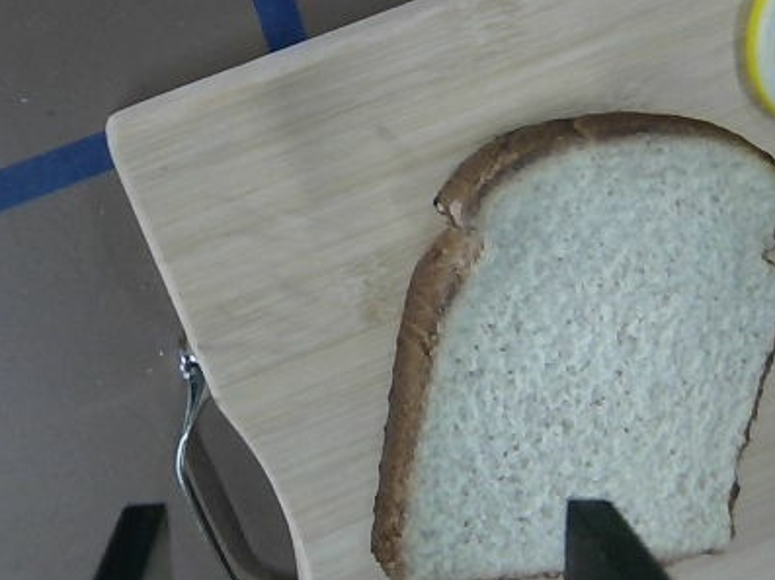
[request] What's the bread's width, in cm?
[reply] About 10.2 centimeters.
